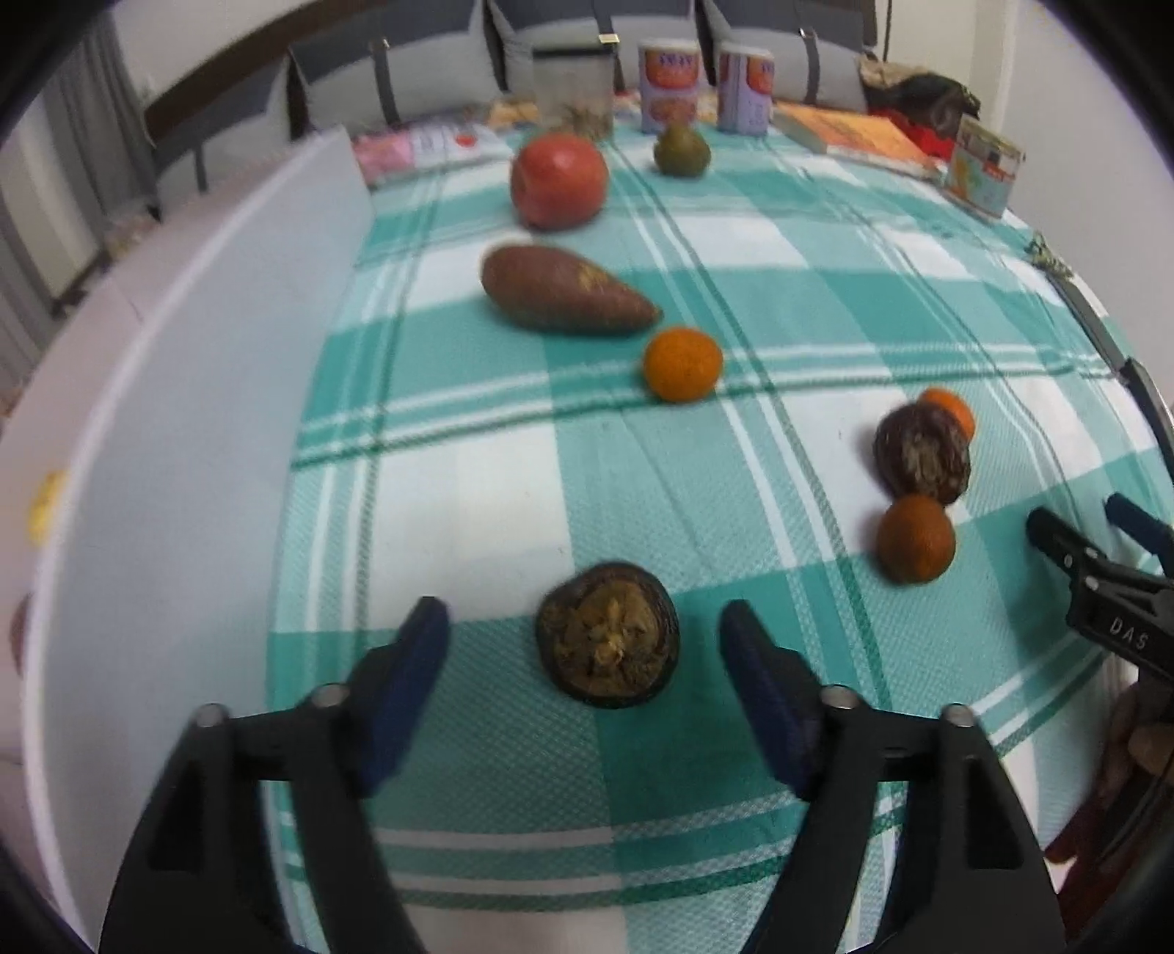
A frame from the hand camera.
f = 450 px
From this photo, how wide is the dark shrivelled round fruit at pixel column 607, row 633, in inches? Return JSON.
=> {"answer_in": 1.5}
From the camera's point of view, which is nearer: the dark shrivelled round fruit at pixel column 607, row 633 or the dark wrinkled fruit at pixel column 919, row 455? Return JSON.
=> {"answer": "dark shrivelled round fruit"}
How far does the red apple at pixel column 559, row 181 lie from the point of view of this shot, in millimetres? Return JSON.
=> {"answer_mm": 229}
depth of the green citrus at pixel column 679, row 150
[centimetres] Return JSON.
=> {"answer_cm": 28.7}
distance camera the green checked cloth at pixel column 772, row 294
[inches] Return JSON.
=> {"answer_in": 8.6}
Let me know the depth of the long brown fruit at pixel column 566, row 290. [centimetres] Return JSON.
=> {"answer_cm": 18.6}
